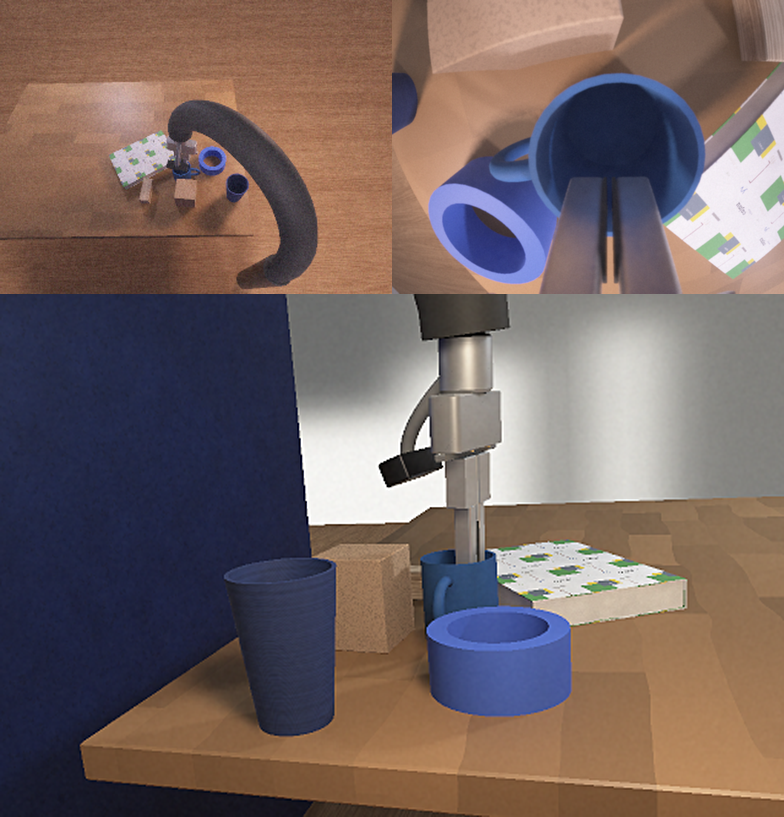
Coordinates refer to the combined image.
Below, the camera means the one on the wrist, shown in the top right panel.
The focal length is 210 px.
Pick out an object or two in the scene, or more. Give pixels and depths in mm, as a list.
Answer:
- book (772,158): 116 mm
- mug (610,143): 150 mm
- block (765,30): 85 mm

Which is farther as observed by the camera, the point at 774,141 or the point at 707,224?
the point at 707,224

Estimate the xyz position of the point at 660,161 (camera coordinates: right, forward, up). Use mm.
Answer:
(43, 118, -9)

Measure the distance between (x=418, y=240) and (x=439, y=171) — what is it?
184.0 cm

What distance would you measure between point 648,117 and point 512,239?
176 millimetres

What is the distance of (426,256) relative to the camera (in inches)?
51.57

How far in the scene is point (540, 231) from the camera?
138 mm

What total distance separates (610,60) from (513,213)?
11.9 cm

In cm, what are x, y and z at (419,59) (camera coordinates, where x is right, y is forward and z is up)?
(-15.9, 14.0, 7.9)

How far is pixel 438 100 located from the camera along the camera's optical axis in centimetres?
15.2

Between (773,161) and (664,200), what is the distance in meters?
0.110

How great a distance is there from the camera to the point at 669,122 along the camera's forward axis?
10.9cm

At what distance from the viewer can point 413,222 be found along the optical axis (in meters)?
1.164

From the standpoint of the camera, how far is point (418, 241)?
4.083ft

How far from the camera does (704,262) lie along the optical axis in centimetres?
19.6

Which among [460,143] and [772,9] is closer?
[772,9]

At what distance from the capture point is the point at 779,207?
0.131 m

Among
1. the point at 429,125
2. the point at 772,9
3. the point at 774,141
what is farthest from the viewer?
the point at 429,125
